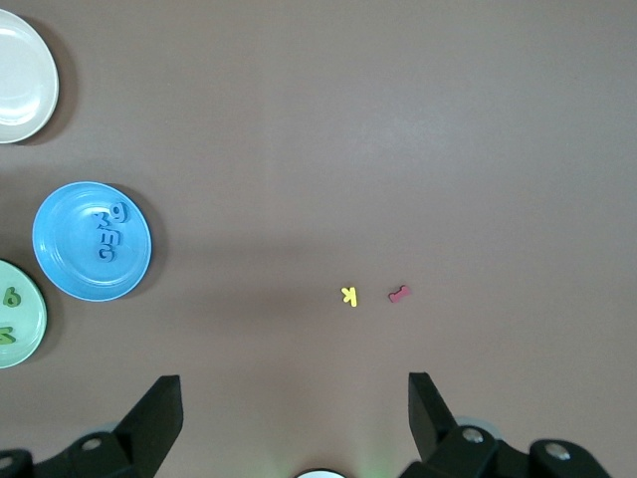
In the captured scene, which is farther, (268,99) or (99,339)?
(99,339)

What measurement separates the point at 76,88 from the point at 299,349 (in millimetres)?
560

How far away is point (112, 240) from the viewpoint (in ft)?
2.092

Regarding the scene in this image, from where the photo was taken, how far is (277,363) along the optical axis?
2.199ft

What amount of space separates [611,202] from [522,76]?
245 millimetres

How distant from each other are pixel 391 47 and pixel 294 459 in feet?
2.362

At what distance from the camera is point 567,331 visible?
0.638m

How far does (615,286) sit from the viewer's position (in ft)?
2.040

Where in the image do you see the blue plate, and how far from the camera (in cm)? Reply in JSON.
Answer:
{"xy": [70, 264], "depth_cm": 64.3}

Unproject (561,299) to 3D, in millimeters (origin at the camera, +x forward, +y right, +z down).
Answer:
(629, 397, 97)

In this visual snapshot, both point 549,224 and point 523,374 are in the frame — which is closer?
point 549,224

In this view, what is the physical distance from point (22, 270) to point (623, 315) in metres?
1.021

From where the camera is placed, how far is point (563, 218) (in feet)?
1.996

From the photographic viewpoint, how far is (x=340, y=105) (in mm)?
597

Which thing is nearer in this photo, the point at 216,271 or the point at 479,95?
the point at 479,95

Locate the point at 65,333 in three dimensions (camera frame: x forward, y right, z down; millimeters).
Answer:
(680, -455, 165)

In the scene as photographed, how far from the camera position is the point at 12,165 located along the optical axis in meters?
0.634

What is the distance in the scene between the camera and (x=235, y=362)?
67.4 cm
